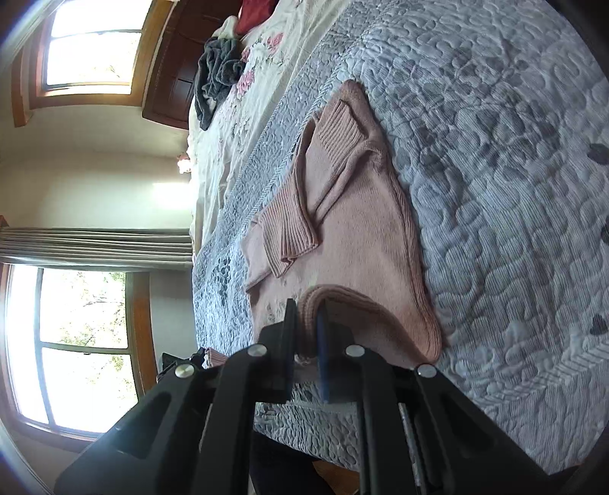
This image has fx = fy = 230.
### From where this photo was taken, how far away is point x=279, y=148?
That's 536 millimeters.

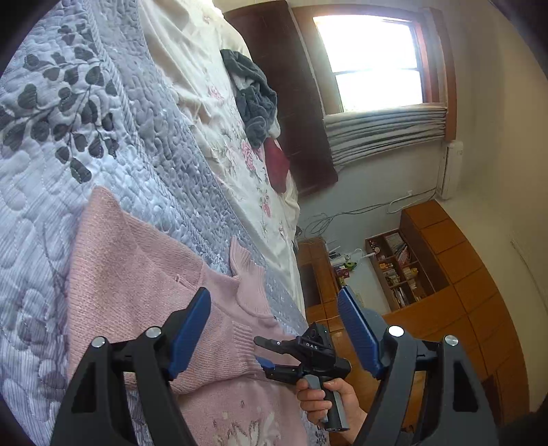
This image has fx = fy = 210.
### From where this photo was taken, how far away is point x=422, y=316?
That's 1497 millimeters.

